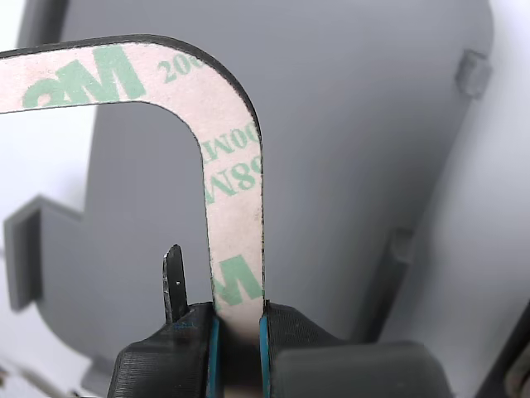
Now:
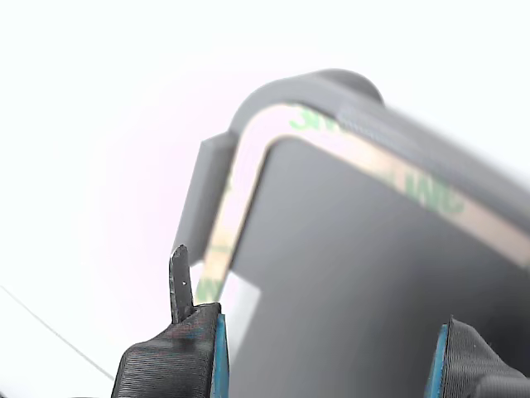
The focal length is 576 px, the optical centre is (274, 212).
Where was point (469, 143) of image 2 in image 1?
out of view
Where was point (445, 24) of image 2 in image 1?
out of view
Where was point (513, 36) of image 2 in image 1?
out of view
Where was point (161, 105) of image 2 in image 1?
out of view
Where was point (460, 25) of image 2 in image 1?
out of view
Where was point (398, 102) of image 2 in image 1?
out of view
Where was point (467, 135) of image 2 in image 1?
out of view
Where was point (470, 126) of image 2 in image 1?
out of view
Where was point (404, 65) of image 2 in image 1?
out of view
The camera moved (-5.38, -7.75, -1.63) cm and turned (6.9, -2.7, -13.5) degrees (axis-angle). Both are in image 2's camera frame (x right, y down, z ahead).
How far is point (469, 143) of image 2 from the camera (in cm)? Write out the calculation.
Same point in image 1: out of view, so can't triangulate
Depth by eye: about 24.3 cm
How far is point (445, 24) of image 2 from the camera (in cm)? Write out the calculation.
Same point in image 1: out of view, so can't triangulate
Depth by eye: about 23.0 cm
